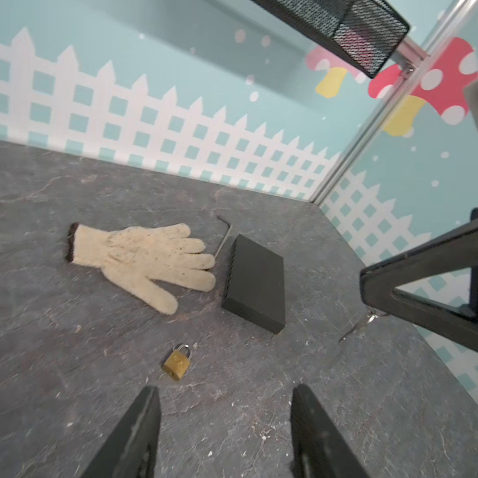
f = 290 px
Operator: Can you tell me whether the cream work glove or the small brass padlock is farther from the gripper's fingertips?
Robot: The cream work glove
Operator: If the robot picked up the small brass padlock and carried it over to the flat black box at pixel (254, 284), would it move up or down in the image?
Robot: Up
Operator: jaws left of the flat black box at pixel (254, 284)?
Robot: Yep
